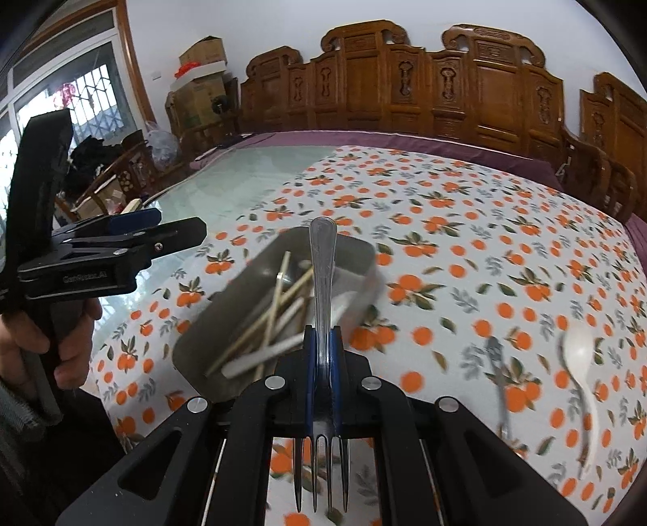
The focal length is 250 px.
Input: Along the viewing direction, how far away is pixel (246, 256) in cm?
Output: 36.3
Input: Estimate the distance between the camera and pixel (342, 58). Report lengths in cm.
Output: 101.7
Input: In this picture, how far from the camera is pixel (493, 350) in cm?
Output: 19.3
Input: Is pixel (223, 149) nearer than 210 cm to the camera or not?
Output: yes
